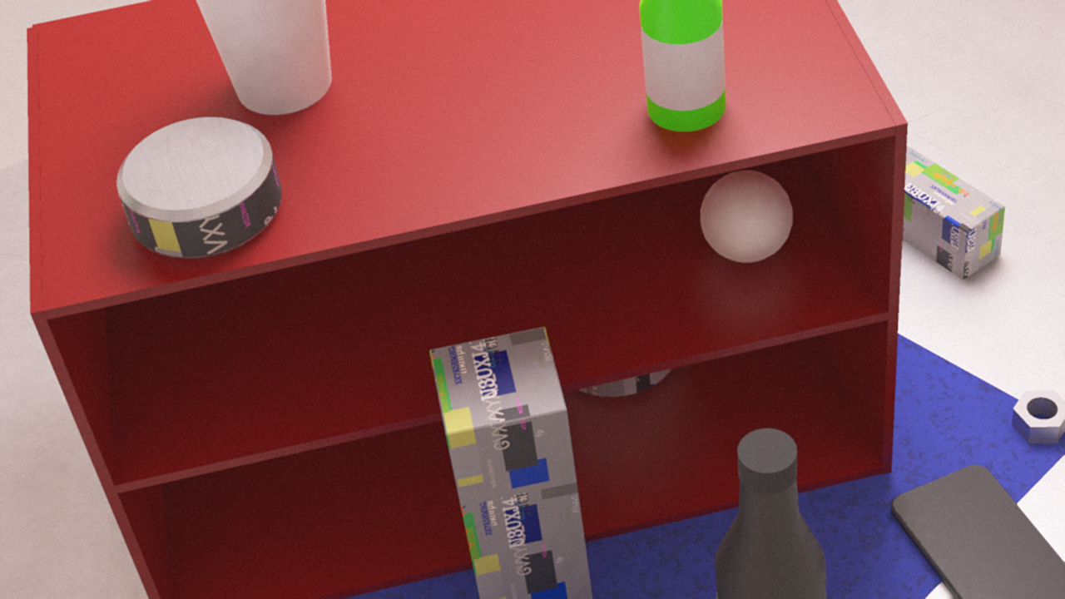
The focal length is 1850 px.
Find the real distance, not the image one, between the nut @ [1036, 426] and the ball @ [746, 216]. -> The distance is about 10.2 in.
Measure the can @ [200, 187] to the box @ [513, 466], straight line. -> approx 9.1 in
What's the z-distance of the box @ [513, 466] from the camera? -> Somewhere near 40.7 in.
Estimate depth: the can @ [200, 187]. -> 38.7 in, roughly.
